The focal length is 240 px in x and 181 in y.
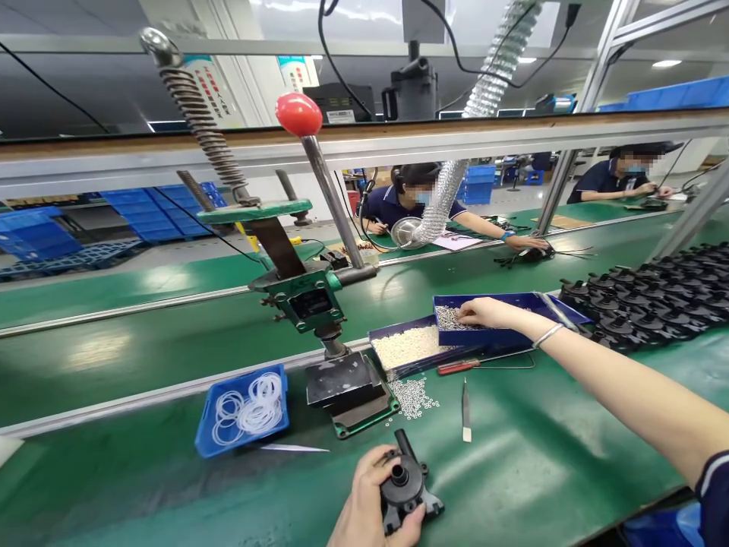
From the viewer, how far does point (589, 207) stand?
142.0cm

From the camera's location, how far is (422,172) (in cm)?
95.4

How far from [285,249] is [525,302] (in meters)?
0.502

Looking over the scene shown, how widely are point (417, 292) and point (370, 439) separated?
2.081 ft

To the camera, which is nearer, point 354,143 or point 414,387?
point 354,143

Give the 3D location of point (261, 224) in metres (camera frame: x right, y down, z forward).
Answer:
(-0.078, -0.050, 0.200)

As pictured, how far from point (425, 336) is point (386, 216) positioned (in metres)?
0.933

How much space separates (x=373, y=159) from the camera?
31.7 centimetres

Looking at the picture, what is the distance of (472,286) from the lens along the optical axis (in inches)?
32.25

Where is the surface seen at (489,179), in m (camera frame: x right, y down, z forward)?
(2.168, -2.179, 3.937)

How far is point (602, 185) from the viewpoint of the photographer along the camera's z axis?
56.97 inches

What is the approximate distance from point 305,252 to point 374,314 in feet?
1.551

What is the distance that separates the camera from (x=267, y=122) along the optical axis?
2.918 m

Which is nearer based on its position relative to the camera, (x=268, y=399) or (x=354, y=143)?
(x=354, y=143)

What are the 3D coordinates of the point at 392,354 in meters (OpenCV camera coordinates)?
(0.060, 0.227, 0.495)

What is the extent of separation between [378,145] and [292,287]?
0.841ft

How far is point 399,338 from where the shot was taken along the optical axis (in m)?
0.528

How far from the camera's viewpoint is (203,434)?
38.4 cm

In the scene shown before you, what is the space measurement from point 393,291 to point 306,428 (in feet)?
2.159

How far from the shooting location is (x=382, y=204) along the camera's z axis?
49.55 inches
